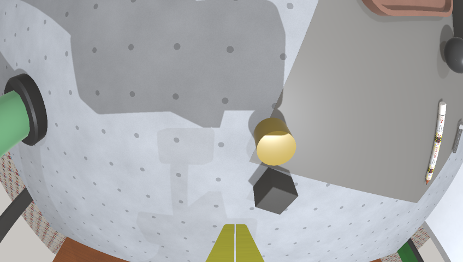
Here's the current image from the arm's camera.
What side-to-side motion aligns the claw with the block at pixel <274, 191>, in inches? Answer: right 1.2 inches
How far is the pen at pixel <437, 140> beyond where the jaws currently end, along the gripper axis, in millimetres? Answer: 67 millimetres
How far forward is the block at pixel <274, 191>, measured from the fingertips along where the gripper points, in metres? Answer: 0.048 metres
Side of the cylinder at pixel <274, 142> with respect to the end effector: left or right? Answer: right
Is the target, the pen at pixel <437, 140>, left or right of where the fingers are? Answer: right
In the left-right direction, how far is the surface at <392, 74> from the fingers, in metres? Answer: right 0.142 metres
